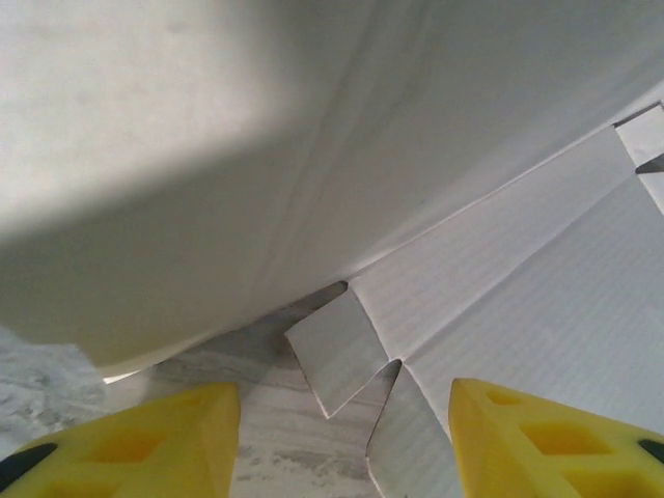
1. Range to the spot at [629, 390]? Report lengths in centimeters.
It's about 17 cm away.
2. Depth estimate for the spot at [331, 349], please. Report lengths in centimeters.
Somewhere near 11 cm.
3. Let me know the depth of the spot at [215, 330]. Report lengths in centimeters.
The depth is 10 cm.
